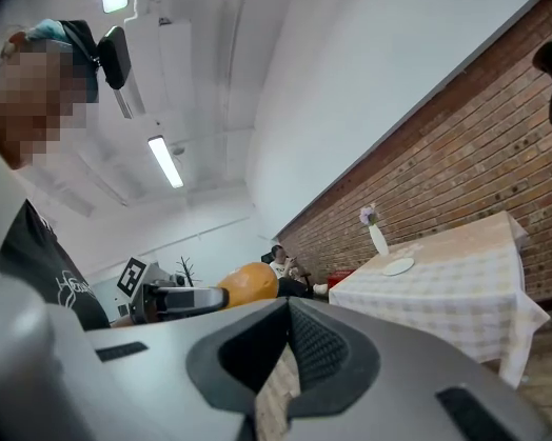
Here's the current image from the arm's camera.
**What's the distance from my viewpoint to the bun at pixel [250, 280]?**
195 millimetres

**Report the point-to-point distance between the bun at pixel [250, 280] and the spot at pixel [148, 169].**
3627 millimetres

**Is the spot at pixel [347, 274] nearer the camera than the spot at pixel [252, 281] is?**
no

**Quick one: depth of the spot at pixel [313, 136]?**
1381 millimetres

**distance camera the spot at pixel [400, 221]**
994 millimetres

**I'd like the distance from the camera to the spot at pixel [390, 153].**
911 millimetres

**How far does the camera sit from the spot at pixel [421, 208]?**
820 millimetres

